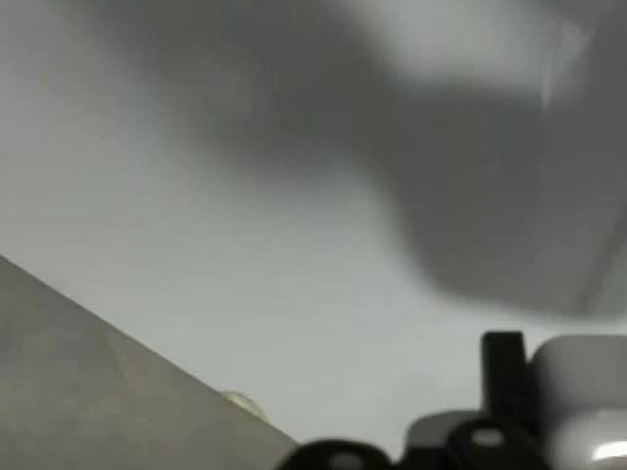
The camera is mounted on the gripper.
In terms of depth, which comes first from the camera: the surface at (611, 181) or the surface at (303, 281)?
the surface at (611, 181)
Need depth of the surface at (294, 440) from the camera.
25.3 centimetres
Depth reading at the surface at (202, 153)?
20.7 centimetres
